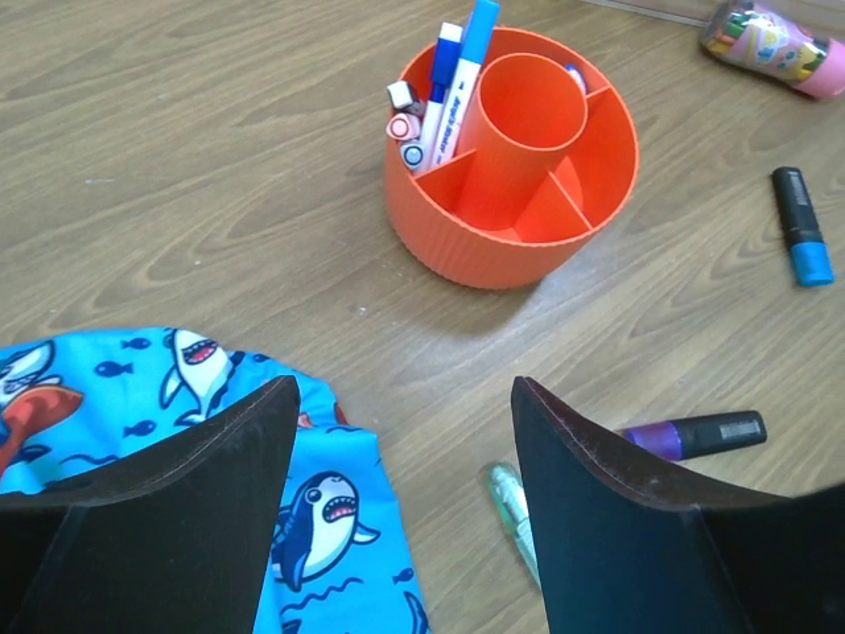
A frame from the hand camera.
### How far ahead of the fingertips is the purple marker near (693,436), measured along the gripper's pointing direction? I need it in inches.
About 3.2 in

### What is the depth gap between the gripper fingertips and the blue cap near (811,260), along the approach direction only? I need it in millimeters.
About 216 mm

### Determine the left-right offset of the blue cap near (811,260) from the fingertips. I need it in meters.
0.312 m to the right

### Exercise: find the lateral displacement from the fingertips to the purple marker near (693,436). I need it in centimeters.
18.7 cm to the right

